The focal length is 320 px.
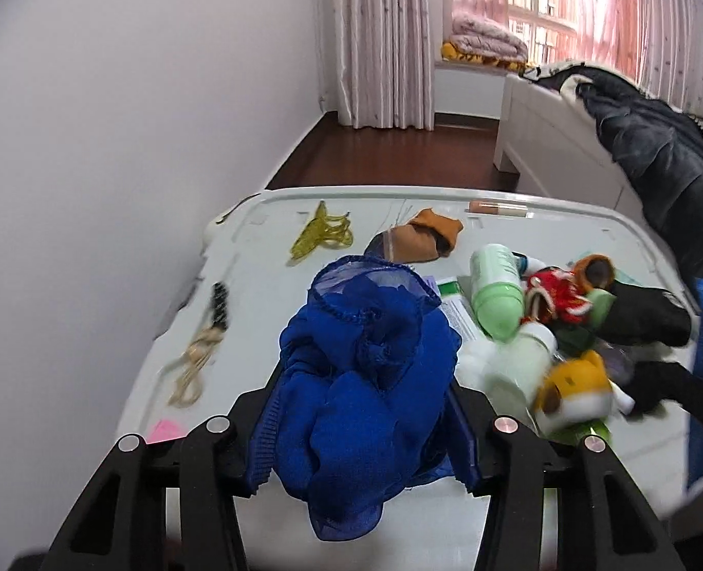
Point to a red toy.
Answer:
(559, 297)

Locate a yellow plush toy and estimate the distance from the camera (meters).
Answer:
(575,392), 0.148 meters

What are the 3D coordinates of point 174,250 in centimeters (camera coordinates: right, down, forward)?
(-39.2, -7.9, 62.1)

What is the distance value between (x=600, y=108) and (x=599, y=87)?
179mm

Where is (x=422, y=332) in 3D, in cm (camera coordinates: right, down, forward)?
(2.3, 1.5, 10.0)

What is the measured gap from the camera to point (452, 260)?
33.0 centimetres

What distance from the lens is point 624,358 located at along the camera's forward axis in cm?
19.2

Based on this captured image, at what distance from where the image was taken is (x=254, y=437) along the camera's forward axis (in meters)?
0.072

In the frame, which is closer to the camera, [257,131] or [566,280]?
[566,280]

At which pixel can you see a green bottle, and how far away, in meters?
(498, 289), 0.243 meters

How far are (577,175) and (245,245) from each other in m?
0.813

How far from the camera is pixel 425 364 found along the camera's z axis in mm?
93

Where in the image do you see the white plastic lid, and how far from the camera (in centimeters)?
(269, 263), 34.2 centimeters

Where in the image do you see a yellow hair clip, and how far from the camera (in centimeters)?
(323, 233), 35.5 centimeters

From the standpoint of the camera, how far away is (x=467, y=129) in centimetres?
180.4

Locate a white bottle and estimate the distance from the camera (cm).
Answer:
(521,361), 19.4 cm

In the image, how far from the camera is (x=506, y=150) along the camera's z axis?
118.0 cm

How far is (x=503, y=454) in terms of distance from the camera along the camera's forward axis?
0.063m

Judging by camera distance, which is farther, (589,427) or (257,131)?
(257,131)

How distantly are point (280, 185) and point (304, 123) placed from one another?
502mm

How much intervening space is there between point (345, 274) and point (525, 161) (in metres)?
1.207

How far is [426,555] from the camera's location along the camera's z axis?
0.136 m
